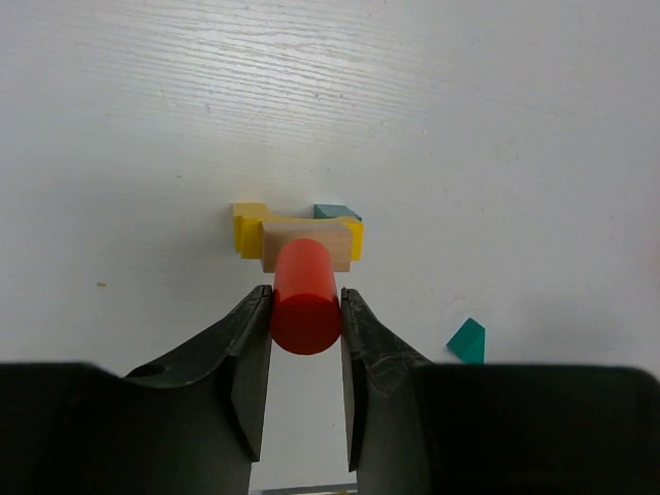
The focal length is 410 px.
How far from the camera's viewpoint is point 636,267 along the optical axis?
41.1 cm

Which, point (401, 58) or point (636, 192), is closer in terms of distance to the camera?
point (401, 58)

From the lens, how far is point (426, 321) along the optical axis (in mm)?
375

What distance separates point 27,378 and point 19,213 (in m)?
0.310

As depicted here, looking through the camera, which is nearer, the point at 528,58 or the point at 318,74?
the point at 318,74

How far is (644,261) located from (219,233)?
42.2 cm

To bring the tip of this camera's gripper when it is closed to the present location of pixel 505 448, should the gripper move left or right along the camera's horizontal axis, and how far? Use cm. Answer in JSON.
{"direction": "right", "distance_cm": 1.9}

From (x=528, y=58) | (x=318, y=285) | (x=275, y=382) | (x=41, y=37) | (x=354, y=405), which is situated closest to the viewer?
(x=354, y=405)

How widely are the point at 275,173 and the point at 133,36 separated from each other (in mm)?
129

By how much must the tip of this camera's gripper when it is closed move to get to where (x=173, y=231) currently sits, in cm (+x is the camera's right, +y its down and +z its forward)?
(-10.6, -3.2, 15.4)

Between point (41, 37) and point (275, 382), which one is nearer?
point (275, 382)

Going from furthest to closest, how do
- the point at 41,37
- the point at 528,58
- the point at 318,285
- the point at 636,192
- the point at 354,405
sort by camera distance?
the point at 636,192 > the point at 528,58 > the point at 41,37 > the point at 318,285 > the point at 354,405

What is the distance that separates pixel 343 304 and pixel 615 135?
368 millimetres

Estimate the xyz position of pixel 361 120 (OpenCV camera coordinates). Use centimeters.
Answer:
(3.0, -10.0, 31.0)

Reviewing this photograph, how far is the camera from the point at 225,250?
1.038ft

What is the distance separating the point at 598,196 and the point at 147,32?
1.317ft

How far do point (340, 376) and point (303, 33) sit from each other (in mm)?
299

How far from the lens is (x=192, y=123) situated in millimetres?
285

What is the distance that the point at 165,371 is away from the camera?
2.69 inches

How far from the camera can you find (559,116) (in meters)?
0.343

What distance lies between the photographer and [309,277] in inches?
5.49

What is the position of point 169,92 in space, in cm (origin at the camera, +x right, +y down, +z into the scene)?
(-10.5, -10.9, 27.6)

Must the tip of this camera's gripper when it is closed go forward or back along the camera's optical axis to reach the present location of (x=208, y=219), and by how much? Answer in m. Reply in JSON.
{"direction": "forward", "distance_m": 0.157}

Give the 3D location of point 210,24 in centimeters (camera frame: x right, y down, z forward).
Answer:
(-7.5, -15.2, 26.9)

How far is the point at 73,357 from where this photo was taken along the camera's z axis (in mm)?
317

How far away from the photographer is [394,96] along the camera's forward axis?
30.9 cm

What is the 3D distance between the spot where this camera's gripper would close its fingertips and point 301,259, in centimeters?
1.6
